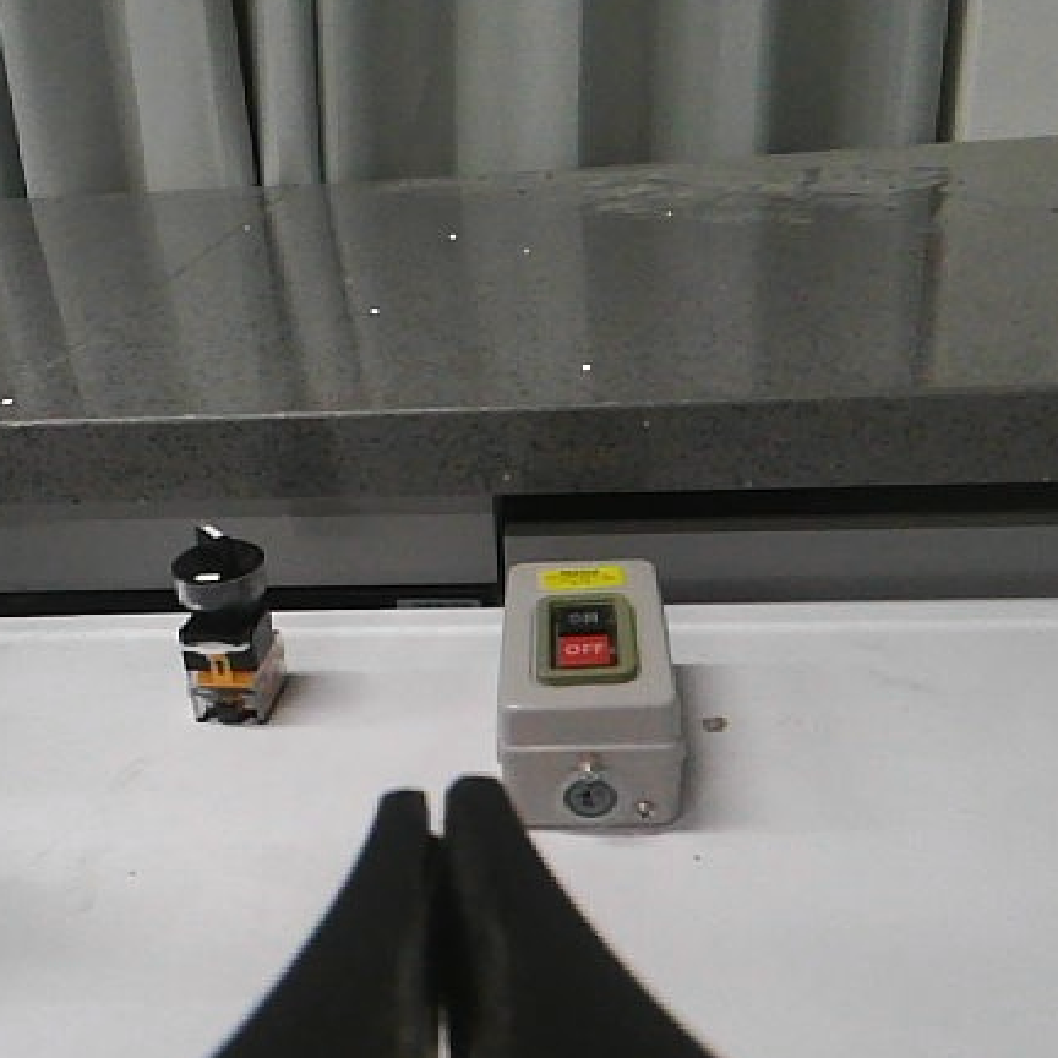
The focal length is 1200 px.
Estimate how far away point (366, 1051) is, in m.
0.070
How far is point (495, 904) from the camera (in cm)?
8.8
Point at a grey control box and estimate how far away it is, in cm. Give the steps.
Pixel: (589, 691)
Opposite edges: (500, 694), (677, 694)
Apparent size = 677 - 500 = 177 px
Physical size ≈ 5.5 cm
Distance from the camera = focal length · physical size / apparent size = 1200 · 5.5 / 177 = 37.3 cm
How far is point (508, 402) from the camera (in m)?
0.500
